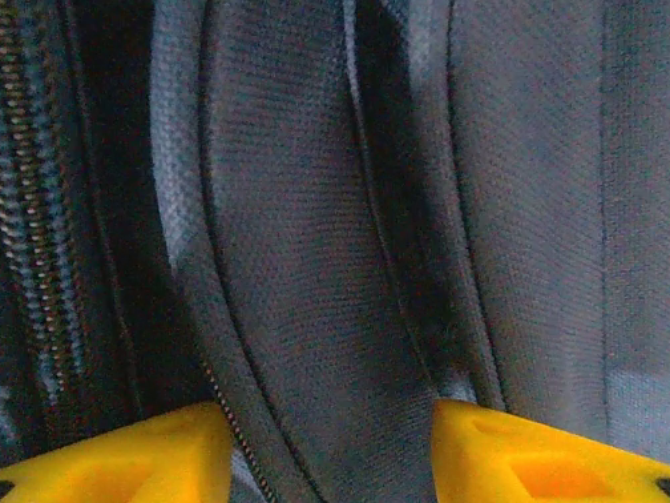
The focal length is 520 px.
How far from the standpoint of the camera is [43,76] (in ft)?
0.20

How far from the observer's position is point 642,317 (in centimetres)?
11.4

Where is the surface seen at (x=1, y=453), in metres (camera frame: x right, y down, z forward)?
(-0.051, 0.031, 0.078)

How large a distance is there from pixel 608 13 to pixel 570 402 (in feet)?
0.25

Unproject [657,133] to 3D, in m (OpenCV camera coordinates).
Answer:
(0.059, -0.022, 0.097)

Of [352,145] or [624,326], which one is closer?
[352,145]

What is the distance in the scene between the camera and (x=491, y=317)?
9.7cm

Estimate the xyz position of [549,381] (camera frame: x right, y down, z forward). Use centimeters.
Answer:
(4.4, 2.6, 10.9)

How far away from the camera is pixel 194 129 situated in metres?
0.07

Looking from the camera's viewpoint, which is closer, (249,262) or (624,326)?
(249,262)

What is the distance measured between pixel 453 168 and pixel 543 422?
0.06 meters

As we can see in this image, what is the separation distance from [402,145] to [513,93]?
0.02 meters

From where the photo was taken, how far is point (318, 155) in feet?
0.26

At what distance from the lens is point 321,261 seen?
0.275 ft

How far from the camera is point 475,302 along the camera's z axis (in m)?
0.09

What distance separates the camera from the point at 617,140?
9.7cm

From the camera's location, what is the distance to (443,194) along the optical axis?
0.08 meters

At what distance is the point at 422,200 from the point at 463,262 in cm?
1.3

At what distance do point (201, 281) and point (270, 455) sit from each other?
0.03 m

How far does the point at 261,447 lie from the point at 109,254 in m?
0.04
